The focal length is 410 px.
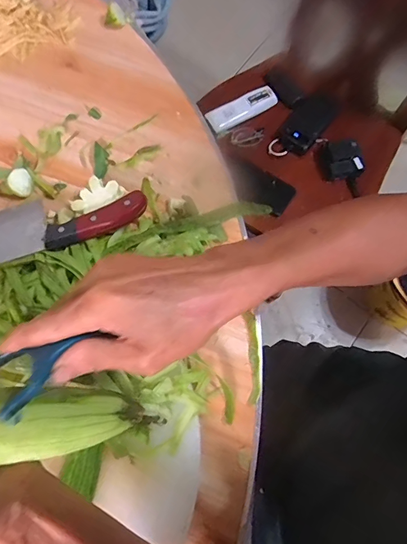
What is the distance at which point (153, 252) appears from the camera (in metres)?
0.437

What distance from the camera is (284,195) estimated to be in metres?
0.813

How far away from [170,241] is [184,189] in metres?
0.095

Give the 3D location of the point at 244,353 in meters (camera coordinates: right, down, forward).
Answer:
(0.045, 0.089, 0.453)

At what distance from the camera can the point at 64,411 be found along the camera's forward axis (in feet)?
0.935

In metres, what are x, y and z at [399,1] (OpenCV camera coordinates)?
(0.487, -0.669, 1.027)

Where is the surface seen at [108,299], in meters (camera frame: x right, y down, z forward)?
(-0.060, 0.017, 0.259)

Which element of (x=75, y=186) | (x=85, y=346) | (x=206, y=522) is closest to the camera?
(x=85, y=346)

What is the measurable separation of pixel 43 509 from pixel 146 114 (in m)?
0.444

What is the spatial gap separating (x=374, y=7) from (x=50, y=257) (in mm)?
1115

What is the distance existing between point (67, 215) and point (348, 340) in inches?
35.71

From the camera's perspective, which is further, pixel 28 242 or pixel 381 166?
pixel 381 166

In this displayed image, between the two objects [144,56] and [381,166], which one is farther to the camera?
[381,166]

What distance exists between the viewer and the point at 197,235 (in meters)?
0.463

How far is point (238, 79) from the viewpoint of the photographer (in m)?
0.947

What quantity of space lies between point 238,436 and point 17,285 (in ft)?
0.893

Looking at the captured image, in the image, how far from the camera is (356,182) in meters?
0.813

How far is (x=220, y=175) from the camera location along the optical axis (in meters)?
0.504

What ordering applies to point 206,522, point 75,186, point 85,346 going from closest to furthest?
point 85,346 < point 206,522 < point 75,186

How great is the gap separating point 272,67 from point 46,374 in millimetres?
883

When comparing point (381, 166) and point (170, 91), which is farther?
point (381, 166)

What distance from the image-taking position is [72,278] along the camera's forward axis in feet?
1.338

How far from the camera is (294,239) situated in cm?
32.6
